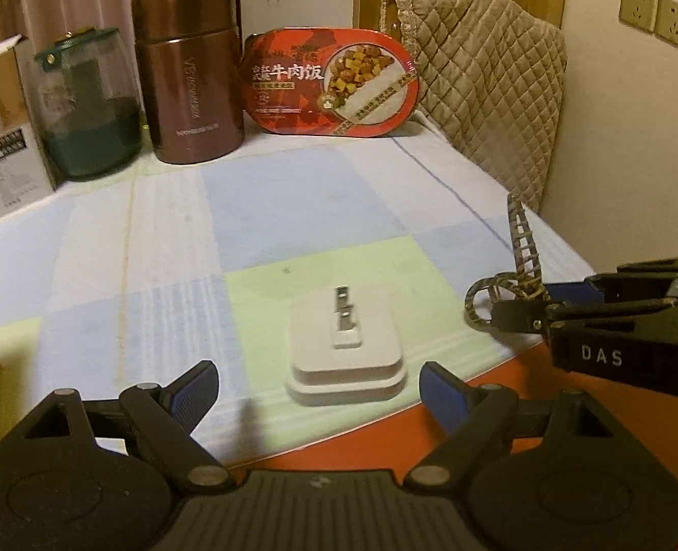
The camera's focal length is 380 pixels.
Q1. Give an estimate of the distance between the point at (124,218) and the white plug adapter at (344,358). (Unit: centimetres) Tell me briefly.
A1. It's about 25.2 cm.

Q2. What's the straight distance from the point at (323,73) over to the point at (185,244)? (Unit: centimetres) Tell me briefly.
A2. That's roughly 25.8 cm.

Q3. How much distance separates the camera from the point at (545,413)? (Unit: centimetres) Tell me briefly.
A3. 8.5 cm from the camera.

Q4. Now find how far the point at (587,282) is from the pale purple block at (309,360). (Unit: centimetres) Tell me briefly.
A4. I can't spot any pale purple block.

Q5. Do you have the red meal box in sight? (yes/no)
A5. Yes

